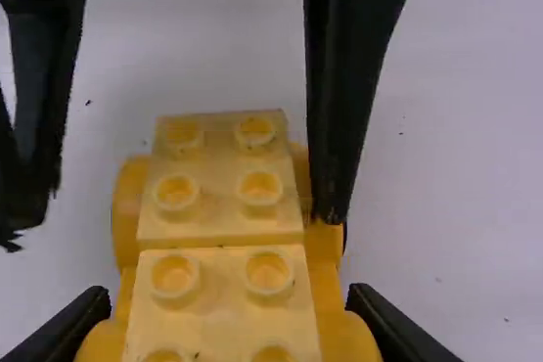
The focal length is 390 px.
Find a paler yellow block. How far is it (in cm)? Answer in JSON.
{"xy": [222, 324], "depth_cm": 6.4}
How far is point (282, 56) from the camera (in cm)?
19.0
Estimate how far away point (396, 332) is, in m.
0.07
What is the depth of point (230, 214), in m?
0.08
